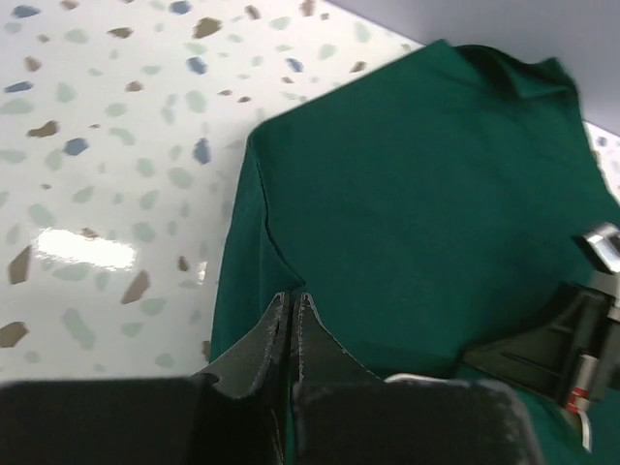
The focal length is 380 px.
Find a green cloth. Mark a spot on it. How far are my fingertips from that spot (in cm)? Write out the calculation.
Where the fingertips would meet: at (295, 298), depth ≈ 14.8 cm
Green cloth: at (420, 198), depth ≈ 36.6 cm
Ahead = object depth − fingertip depth = 36.6 − 14.8 = 21.8 cm
Right of the fingertips ≈ 11.0 cm
Down from the fingertips ≈ -6.1 cm
Straight-line distance = √(ahead² + right² + down²) = √(21.8² + 11.0² + (-6.1)²) = 25.2 cm
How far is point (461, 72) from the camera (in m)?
0.39
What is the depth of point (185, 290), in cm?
28.6
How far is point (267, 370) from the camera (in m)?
0.08
